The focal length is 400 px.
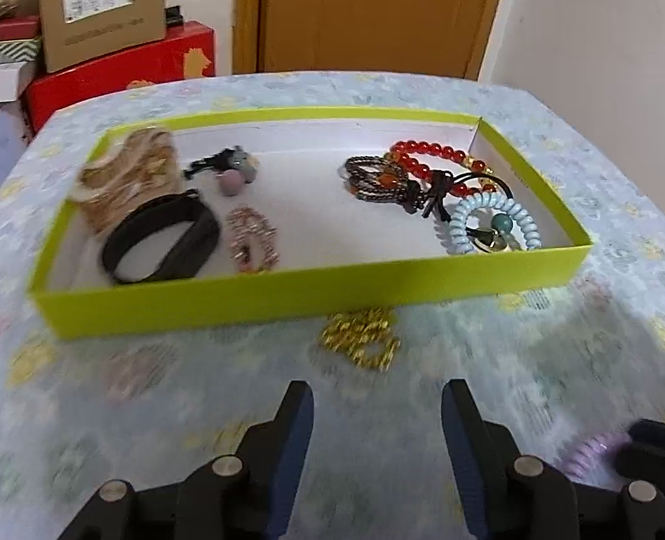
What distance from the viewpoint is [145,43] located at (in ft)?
1.976

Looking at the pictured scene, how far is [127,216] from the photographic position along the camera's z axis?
0.624ft

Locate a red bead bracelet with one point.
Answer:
(433,153)

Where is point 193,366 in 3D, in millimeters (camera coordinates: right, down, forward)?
(-58, 39, 152)

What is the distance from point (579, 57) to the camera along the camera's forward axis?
94.2 cm

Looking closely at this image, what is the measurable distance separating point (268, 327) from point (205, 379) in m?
0.035

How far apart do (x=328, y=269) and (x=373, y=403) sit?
5.5 centimetres

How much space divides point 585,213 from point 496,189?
85 mm

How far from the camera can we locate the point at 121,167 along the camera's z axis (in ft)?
0.640

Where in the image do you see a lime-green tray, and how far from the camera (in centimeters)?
[311, 291], 15.8 centimeters

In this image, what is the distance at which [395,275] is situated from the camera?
0.161m

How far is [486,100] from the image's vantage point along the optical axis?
39.4cm

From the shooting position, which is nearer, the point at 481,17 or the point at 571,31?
the point at 571,31

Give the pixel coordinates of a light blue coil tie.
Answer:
(494, 227)

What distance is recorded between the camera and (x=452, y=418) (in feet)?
0.319

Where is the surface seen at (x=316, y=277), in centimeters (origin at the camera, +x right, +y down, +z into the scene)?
(-0.6, 0.3, 15.2)

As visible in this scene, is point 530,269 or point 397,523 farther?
point 530,269

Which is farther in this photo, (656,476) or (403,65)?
(403,65)

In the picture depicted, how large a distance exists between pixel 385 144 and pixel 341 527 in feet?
0.809

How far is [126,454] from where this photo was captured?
0.122 meters
